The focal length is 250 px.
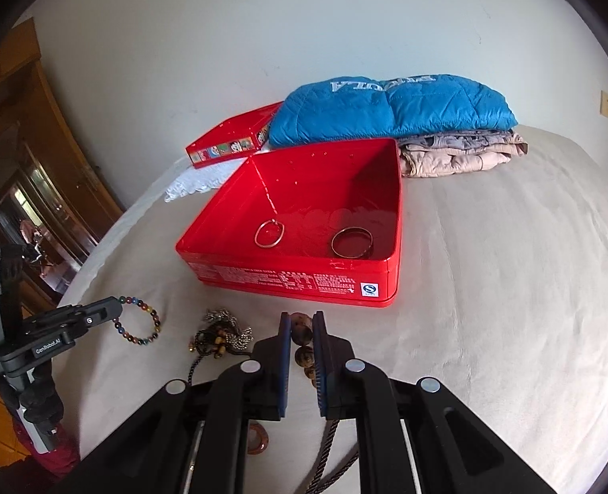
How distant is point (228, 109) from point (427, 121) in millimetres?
651

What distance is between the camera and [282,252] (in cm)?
31.0

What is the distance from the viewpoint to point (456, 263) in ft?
0.734

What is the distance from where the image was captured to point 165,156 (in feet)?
3.049

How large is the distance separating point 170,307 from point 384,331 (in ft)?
0.902

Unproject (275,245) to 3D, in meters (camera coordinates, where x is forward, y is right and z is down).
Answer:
(0.322, -0.037, -0.002)

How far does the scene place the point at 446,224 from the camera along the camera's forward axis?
0.264 m

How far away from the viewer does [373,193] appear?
343 millimetres

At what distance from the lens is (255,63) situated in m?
0.568

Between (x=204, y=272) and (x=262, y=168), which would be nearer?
(x=204, y=272)

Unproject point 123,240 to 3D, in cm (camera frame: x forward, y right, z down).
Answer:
(51.7, -47.2, -2.2)

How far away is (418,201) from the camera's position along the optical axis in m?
0.305

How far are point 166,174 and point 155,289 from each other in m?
0.634

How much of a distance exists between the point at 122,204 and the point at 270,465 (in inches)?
69.79

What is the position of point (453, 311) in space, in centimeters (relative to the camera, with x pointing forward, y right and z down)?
(19.1, 13.9, 5.8)

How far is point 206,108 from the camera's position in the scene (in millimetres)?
716

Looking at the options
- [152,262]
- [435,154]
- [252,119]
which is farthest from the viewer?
[252,119]

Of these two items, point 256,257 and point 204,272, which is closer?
point 256,257

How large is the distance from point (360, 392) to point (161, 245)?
47.2 cm

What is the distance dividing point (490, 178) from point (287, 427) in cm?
42.6

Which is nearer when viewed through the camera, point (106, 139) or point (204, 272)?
point (204, 272)

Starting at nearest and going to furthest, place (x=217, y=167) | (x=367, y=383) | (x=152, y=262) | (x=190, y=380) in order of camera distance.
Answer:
1. (x=367, y=383)
2. (x=190, y=380)
3. (x=152, y=262)
4. (x=217, y=167)

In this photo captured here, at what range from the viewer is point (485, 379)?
0.450ft
